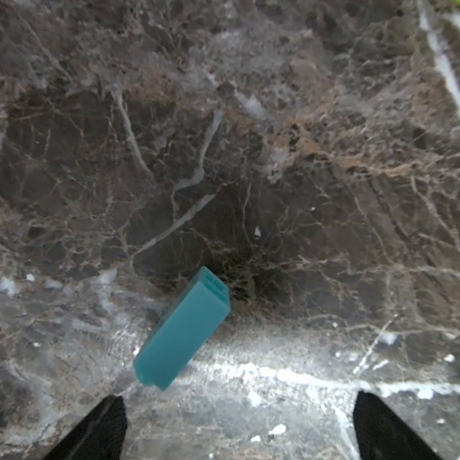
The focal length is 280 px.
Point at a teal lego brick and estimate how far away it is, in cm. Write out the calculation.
Position in the image: (198, 311)
Edge pixels: (162, 316), (200, 346)
Apparent size = √((200 - 162)² + (346 - 316)²) = 48 px
Real size ≈ 1.7 cm
Distance from the camera = focal length × real size / apparent size = 280 × 1.7 / 48 = 9.9 cm
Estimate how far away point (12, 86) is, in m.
0.120
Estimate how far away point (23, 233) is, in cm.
12.6
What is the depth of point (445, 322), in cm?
14.1
